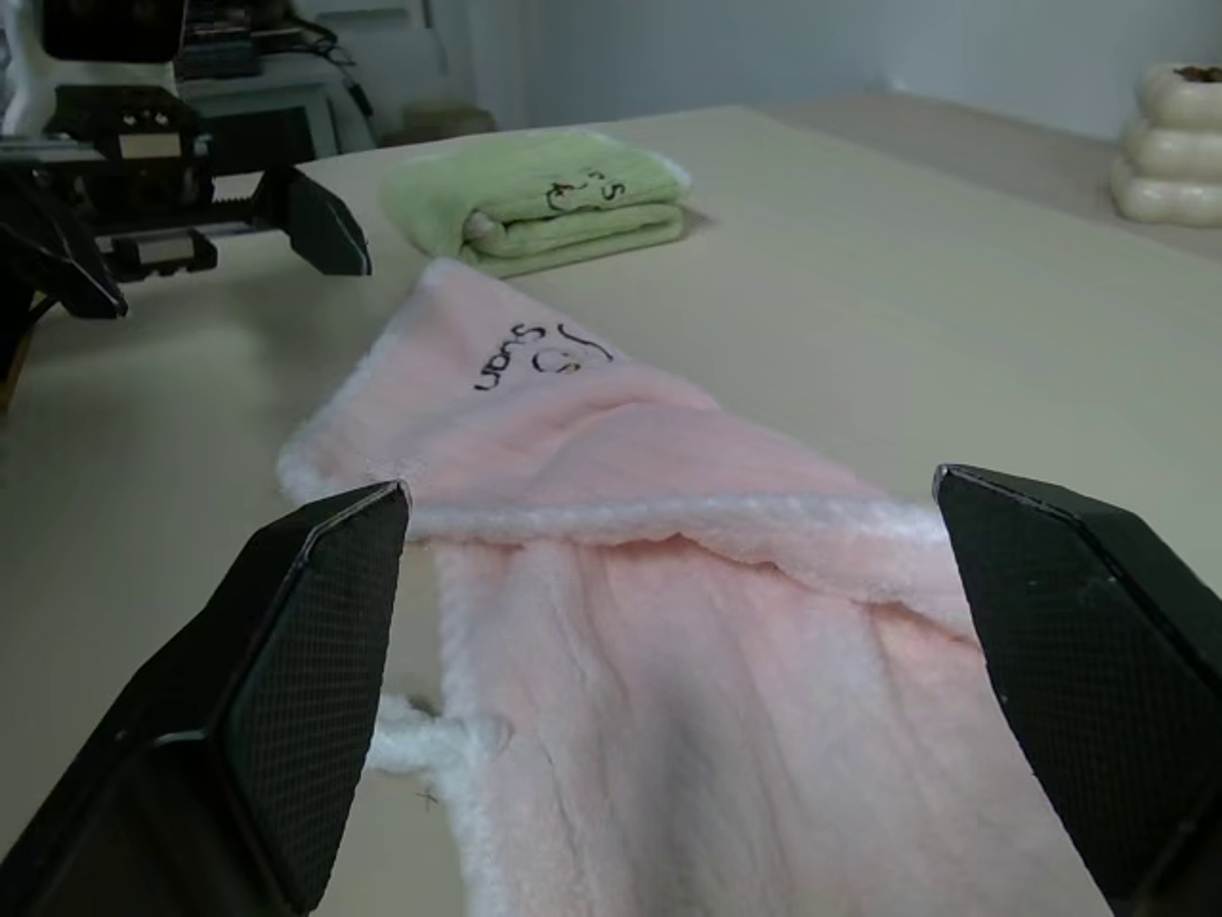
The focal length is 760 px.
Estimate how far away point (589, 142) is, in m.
0.489
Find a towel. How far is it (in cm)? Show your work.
Position in the image: (516, 201)
Edges: (398, 226), (681, 170)
Apparent size = √((681 - 398)² + (226 - 170)²) = 288 px
Real size ≈ 16.8 cm
Distance from the camera = focal length · real size / apparent size = 760 · 16.8 / 288 = 44.3 cm
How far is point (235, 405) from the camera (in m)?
0.313
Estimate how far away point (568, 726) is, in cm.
18.3
